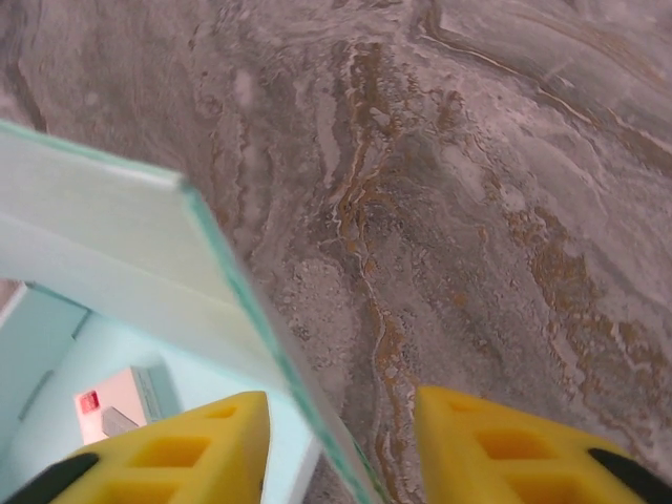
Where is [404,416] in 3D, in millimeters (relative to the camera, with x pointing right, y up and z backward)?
(31, -76, -190)

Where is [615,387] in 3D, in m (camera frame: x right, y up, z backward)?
(0.126, -0.061, -0.183)

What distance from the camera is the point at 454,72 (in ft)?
0.85

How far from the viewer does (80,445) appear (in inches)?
7.93

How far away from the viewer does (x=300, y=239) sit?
23.1 cm

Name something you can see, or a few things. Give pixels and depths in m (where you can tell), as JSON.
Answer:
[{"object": "carton", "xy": [110, 404], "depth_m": 0.191}, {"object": "card wall", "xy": [126, 242]}]

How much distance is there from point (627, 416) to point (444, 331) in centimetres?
8.5

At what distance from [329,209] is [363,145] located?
47 millimetres

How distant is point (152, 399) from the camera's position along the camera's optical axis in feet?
0.66

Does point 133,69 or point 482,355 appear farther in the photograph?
point 133,69

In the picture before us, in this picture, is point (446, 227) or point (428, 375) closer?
point (428, 375)

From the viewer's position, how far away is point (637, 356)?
0.19 m

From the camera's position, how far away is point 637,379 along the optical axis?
0.602 feet

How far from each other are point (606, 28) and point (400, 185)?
17.2 cm

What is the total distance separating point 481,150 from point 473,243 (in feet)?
0.19

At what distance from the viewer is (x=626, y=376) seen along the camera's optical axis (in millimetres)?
184

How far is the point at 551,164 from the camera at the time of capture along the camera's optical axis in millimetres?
229
